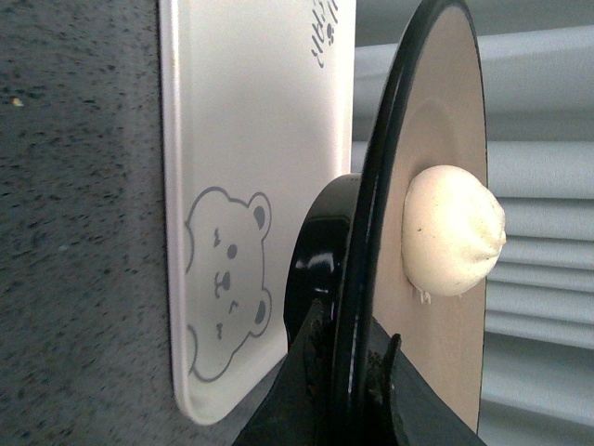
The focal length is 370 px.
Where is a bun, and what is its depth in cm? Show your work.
Location: (455, 232)
Edges: (453, 166), (453, 295)
Apparent span = 295 − 166 = 129 px
Actual span ≈ 5.3 cm
Depth = focal length × actual span ÷ apparent span = 370 × 5.3 ÷ 129 = 15.2 cm
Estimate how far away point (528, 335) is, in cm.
39.0
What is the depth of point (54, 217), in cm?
12.3
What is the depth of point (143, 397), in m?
0.17
